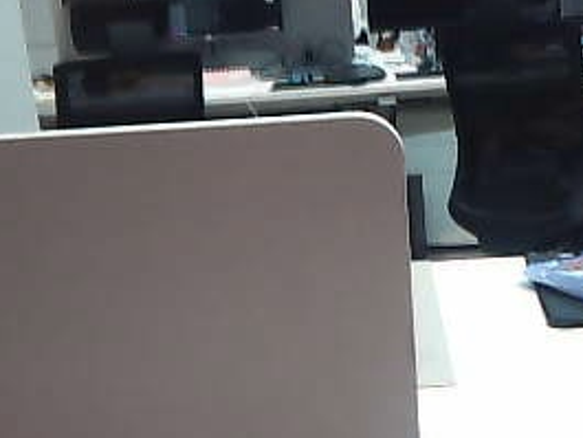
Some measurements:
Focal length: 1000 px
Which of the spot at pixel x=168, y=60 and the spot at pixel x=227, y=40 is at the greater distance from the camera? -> the spot at pixel x=227, y=40
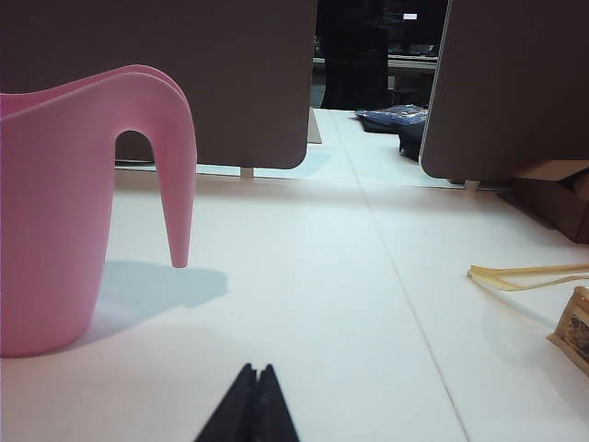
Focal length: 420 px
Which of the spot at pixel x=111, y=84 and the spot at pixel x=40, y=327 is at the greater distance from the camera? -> the spot at pixel x=40, y=327
